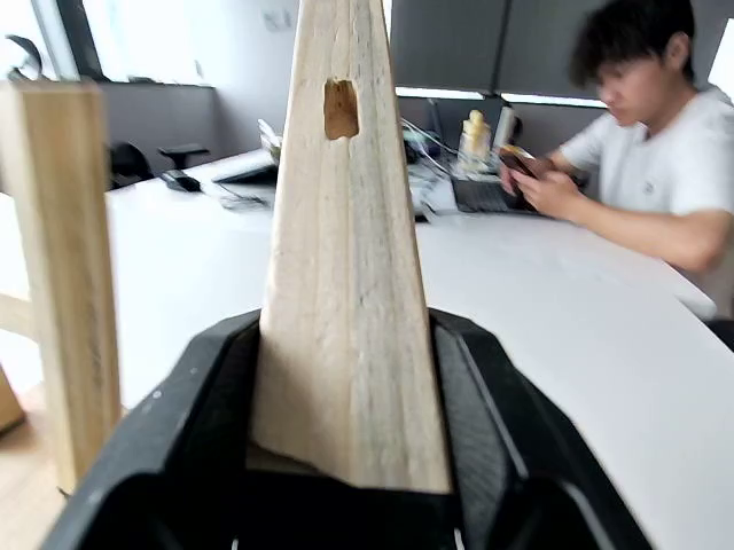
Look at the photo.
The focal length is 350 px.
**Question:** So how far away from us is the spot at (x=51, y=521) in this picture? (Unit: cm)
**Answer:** 18.8 centimeters

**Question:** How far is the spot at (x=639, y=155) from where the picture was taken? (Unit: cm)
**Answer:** 70.7 centimeters

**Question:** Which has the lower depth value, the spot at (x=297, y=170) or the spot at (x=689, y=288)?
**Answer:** the spot at (x=297, y=170)

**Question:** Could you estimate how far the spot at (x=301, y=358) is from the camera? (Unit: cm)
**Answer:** 7.7 centimeters

